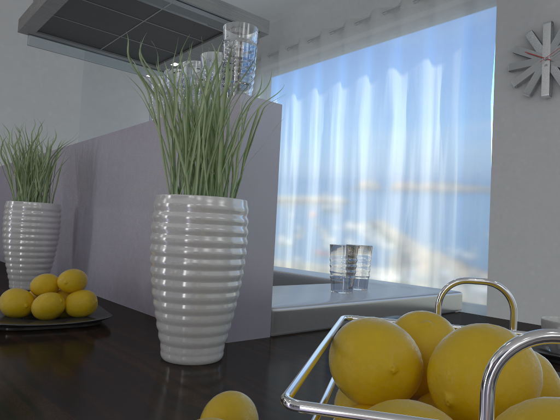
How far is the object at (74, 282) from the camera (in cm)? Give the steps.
Endpoints: (57, 280), (87, 280)
Physical span ~ 6.0 cm
Span in pixels = 87 - 57 = 30 px
Focal length ~ 480 px
Distance = focal length * physical span / span in pixels = 480 * 6.0 / 30 = 96.0 cm
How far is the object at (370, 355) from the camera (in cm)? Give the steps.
Endpoints: (329, 362), (423, 362)
Physical span ~ 5.5 cm
Span in pixels = 423 - 329 = 94 px
Distance = focal length * physical span / span in pixels = 480 * 5.5 / 94 = 28.1 cm
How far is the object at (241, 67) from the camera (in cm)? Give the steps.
Endpoints: (242, 40), (238, 90)
Physical span ~ 10.1 cm
Span in pixels = sqrt((242 - 238)**2 + (90 - 40)**2) = 50 px
Distance = focal length * physical span / span in pixels = 480 * 10.1 / 50 = 97.0 cm
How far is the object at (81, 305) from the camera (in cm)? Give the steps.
Endpoints: (65, 303), (97, 303)
Physical span ~ 6.2 cm
Span in pixels = 97 - 65 = 32 px
Distance = focal length * physical span / span in pixels = 480 * 6.2 / 32 = 93.0 cm
